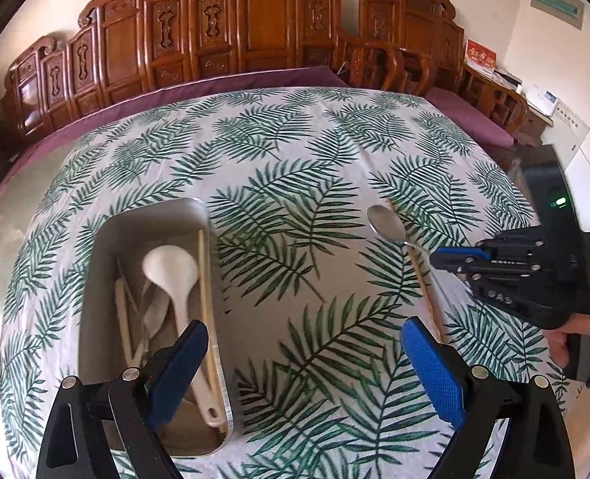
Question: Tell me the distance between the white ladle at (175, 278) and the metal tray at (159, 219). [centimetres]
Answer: 7.0cm

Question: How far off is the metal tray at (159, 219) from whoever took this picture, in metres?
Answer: 0.225m

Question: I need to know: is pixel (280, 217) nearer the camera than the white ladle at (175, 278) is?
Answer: nope

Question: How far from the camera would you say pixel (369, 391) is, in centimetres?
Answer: 17.1cm

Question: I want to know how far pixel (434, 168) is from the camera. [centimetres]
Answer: 35.9cm

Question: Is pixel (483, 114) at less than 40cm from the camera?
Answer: nope

